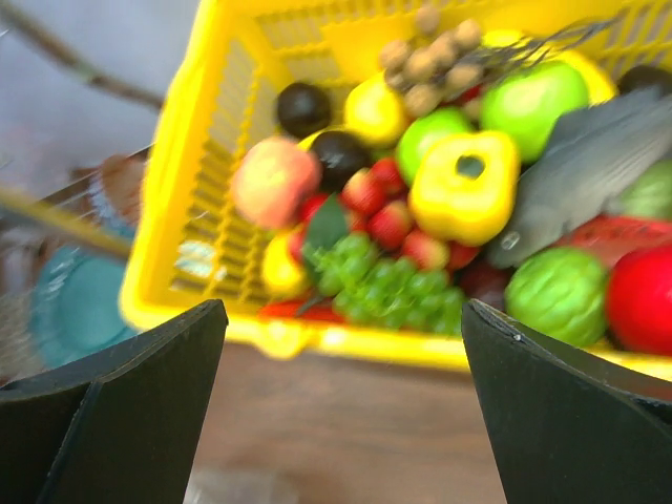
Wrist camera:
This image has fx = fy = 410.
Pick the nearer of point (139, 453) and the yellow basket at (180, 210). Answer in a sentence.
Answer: In the comparison between point (139, 453) and the yellow basket at (180, 210), the closer to the camera is point (139, 453).
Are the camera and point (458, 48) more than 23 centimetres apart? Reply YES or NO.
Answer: YES
